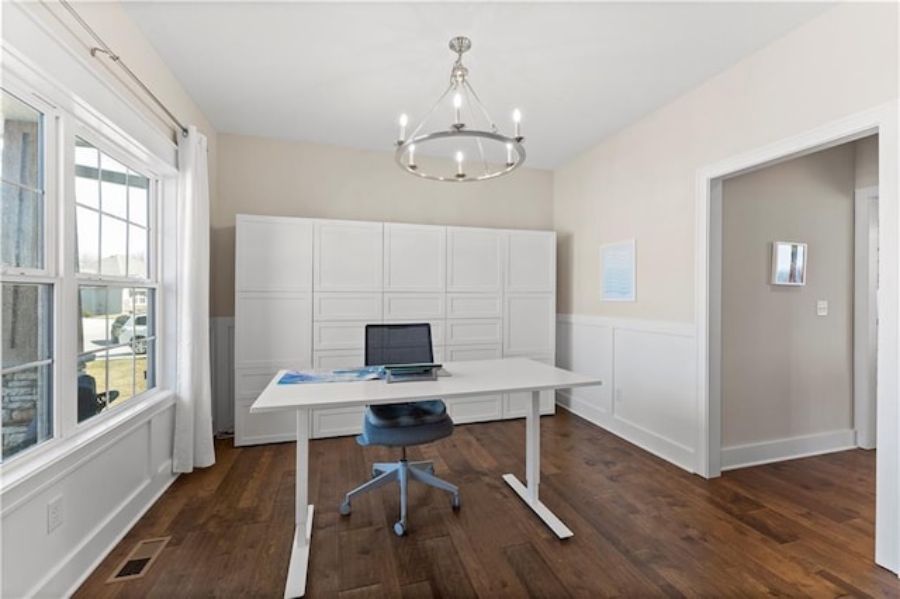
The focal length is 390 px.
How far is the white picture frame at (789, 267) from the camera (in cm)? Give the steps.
Edges: (789, 241), (789, 286)
Physical size ≈ 33.8 cm
Apparent size = 286 - 241 = 45 px
Depth = focal length * physical size / apparent size = 390 * 33.8 / 45 = 292.9 cm
